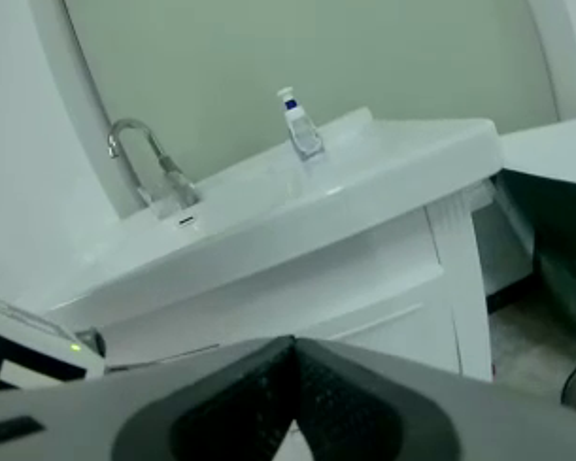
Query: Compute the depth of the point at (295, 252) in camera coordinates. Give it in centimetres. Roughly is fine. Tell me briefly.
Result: From the lens, the point at (295, 252) is about 25 centimetres away.
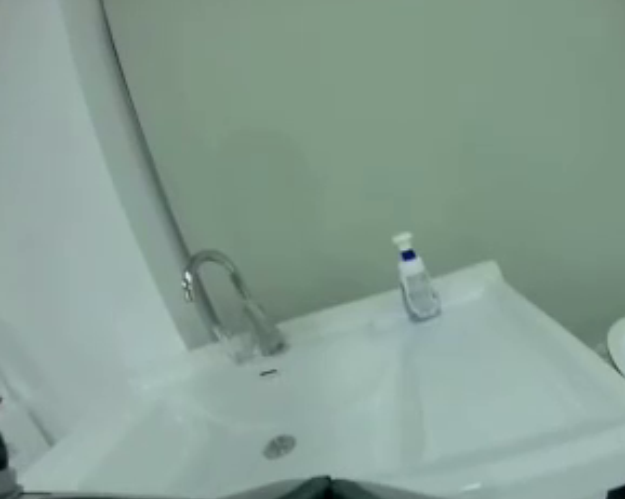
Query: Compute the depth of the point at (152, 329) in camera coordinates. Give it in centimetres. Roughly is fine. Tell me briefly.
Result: From the lens, the point at (152, 329) is about 77 centimetres away.
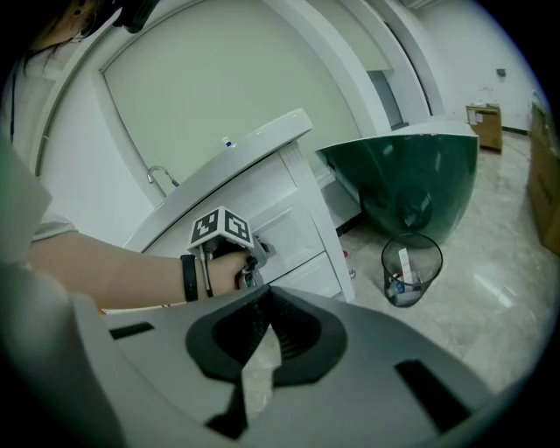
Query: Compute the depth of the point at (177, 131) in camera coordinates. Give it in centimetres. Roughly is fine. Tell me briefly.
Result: From the lens, the point at (177, 131) is about 59 centimetres away.
